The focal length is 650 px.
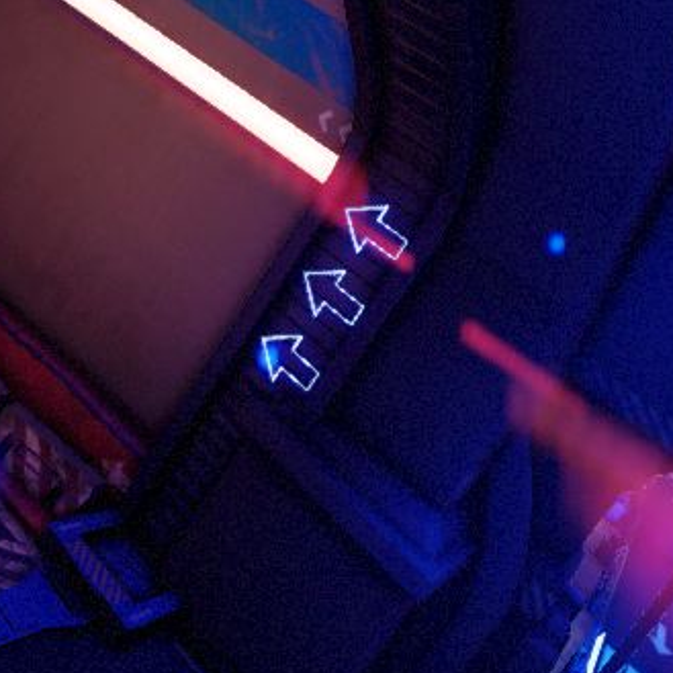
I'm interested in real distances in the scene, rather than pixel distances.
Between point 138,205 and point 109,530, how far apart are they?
261 inches

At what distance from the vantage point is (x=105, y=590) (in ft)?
39.1

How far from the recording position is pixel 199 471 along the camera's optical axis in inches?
516

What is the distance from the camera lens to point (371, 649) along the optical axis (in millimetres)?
11137

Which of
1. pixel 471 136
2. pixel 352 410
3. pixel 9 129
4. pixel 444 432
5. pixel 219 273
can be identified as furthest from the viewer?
pixel 9 129

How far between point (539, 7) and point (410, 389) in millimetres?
6239

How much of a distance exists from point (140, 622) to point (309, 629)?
2.78 metres

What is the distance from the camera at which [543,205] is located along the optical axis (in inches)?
376

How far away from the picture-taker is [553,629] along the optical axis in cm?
1381

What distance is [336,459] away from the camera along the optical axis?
37.3 feet

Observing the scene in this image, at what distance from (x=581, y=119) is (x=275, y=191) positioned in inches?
266

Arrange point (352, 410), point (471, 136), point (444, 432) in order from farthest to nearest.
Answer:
point (352, 410) → point (444, 432) → point (471, 136)

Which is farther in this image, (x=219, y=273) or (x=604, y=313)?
(x=219, y=273)

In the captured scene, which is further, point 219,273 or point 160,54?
point 160,54

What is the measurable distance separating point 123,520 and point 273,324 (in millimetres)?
4823

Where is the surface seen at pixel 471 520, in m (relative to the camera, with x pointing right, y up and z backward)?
(2.57, -3.37, -12.12)

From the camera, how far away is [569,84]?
797cm

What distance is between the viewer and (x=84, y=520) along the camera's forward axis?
13064 mm

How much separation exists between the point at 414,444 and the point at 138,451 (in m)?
5.99

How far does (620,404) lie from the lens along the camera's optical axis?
39.6 feet

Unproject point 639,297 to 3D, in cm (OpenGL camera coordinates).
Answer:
(511, 66, -1035)

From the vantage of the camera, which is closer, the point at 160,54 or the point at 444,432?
the point at 444,432

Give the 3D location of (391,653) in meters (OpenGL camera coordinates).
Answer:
(1.15, -5.96, -12.82)
